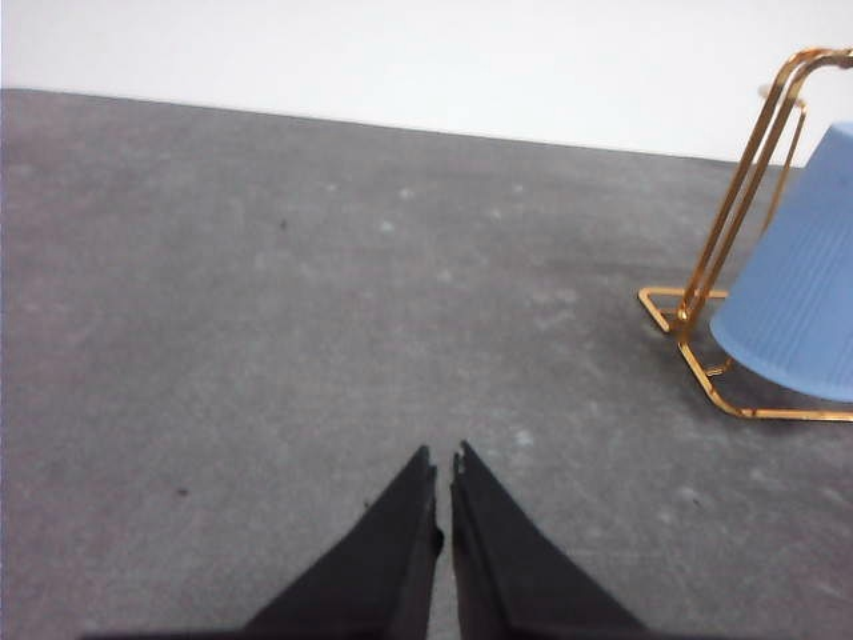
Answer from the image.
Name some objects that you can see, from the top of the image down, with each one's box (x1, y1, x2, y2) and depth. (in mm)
- gold wire rack: [638, 48, 853, 421], 381 mm
- blue cup: [710, 123, 853, 401], 280 mm

